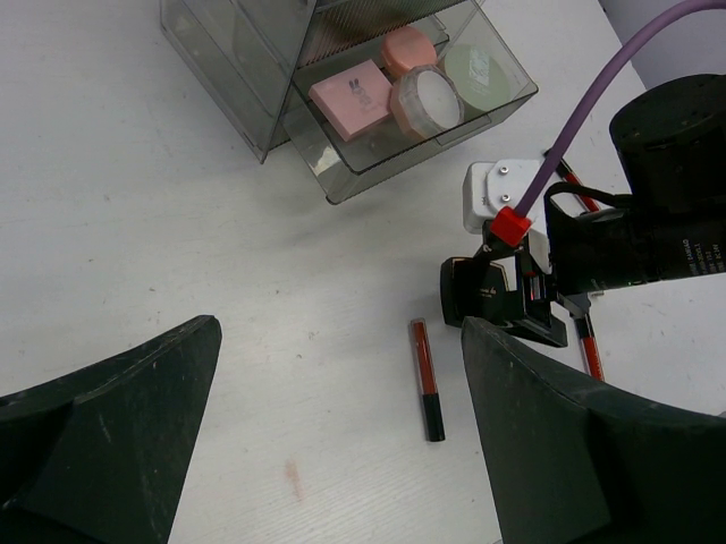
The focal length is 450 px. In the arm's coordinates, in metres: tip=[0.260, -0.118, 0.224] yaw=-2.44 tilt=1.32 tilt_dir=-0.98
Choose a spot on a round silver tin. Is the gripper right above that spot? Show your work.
Round silver tin: pixel (425, 100)
Going straight down, the gripper lands at: (240, 405)
Error right in the picture ≈ 0.110 m
Error up in the picture ≈ 0.237 m
Picture right, in the arm's axes = (cos(yaw), sin(yaw)) = (cos(-2.44), sin(-2.44)) = (-0.764, -0.645)
Picture up, in the arm's axes = (-sin(yaw), cos(yaw)) = (0.645, -0.764)
Move = error right · picture right + error up · picture up = 0.110 · (-0.764, -0.645) + 0.237 · (0.645, -0.764) = (0.069, -0.252) m
Target = tip + move = (0.260, -0.118) + (0.069, -0.252) = (0.329, -0.370) m
Length of the move = √(0.069² + (-0.252)²) = 0.261 m
Lined up (within 0.02 m)? 0.261 ≥ 0.02, so no
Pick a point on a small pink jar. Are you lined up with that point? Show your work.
Small pink jar: pixel (408, 51)
Going straight down, the gripper lands at: (240, 405)
Error right in the picture ≈ 0.105 m
Error up in the picture ≈ 0.309 m
Picture right, in the arm's axes = (cos(yaw), sin(yaw)) = (cos(-2.44), sin(-2.44)) = (-0.764, -0.645)
Picture up, in the arm's axes = (-sin(yaw), cos(yaw)) = (0.645, -0.764)
Move = error right · picture right + error up · picture up = 0.105 · (-0.764, -0.645) + 0.309 · (0.645, -0.764) = (0.119, -0.304) m
Target = tip + move = (0.260, -0.118) + (0.119, -0.304) = (0.379, -0.422) m
Length of the move = √(0.119² + (-0.304)²) = 0.326 m
Lined up (within 0.02 m)? 0.326 ≥ 0.02, so no
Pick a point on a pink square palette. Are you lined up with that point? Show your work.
Pink square palette: pixel (357, 96)
Going straight down, the gripper lands at: (240, 405)
Error right in the picture ≈ 0.059 m
Error up in the picture ≈ 0.245 m
Picture right, in the arm's axes = (cos(yaw), sin(yaw)) = (cos(-2.44), sin(-2.44)) = (-0.764, -0.645)
Picture up, in the arm's axes = (-sin(yaw), cos(yaw)) = (0.645, -0.764)
Move = error right · picture right + error up · picture up = 0.059 · (-0.764, -0.645) + 0.245 · (0.645, -0.764) = (0.113, -0.225) m
Target = tip + move = (0.260, -0.118) + (0.113, -0.225) = (0.373, -0.343) m
Length of the move = √(0.113² + (-0.225)²) = 0.252 m
Lined up (within 0.02 m)? 0.252 ≥ 0.02, so no
